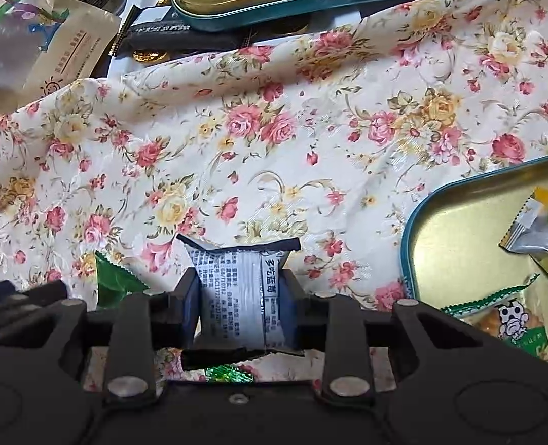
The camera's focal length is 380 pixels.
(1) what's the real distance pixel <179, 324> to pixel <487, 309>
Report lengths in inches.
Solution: 7.0 inches
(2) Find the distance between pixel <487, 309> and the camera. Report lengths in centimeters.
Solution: 19.0 centimeters
